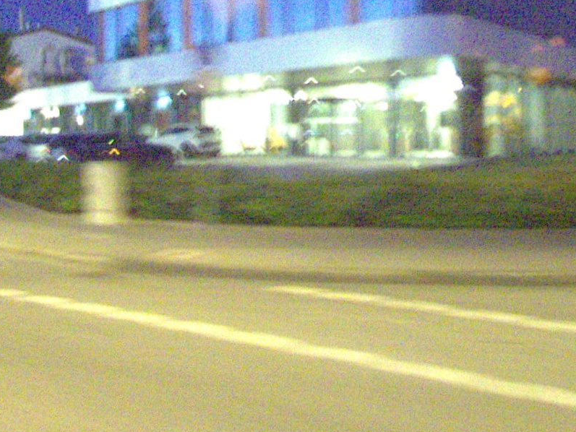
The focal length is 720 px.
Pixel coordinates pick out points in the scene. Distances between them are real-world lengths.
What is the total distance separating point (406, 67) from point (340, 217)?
1299 centimetres

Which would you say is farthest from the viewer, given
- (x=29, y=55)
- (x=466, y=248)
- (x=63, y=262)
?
(x=29, y=55)

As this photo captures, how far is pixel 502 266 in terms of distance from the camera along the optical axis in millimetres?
8380

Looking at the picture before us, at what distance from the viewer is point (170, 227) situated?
1244cm

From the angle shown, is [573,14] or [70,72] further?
[70,72]

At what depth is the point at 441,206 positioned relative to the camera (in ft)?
34.8

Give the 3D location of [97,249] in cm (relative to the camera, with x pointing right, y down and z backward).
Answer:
(-291, 49, -1091)

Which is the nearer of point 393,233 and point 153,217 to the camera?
point 393,233

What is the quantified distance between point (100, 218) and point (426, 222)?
5805 millimetres

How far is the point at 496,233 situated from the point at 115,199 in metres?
6.47

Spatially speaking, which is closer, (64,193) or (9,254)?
(9,254)

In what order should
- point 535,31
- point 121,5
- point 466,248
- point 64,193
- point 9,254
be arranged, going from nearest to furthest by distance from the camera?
point 466,248, point 9,254, point 64,193, point 535,31, point 121,5

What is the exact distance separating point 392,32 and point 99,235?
11942mm

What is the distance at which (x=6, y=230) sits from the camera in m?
14.0

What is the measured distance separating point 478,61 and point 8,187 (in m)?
14.1

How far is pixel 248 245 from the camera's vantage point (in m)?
10.5

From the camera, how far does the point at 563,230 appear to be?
1023cm

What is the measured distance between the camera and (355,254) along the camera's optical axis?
31.0 ft

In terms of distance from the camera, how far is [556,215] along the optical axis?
1021 centimetres

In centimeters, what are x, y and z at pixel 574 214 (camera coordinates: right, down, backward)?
(386, -5, -1014)

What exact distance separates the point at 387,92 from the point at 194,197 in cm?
1837

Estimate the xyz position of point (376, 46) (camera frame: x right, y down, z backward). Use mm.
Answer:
(2631, -4940, -21460)

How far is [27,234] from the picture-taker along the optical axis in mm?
13212
